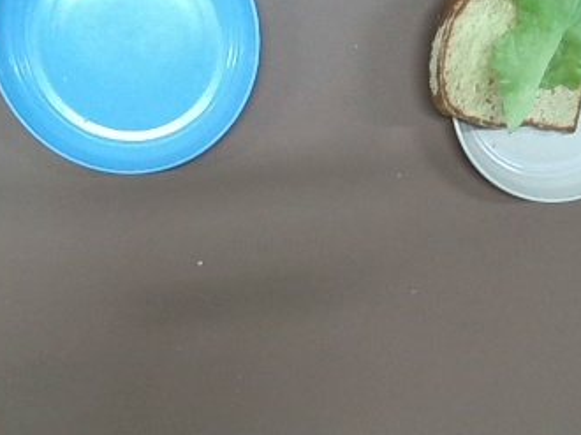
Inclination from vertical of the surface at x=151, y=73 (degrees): 89°
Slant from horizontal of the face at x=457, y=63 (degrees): 9°
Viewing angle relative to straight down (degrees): 18°
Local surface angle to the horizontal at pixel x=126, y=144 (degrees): 23°
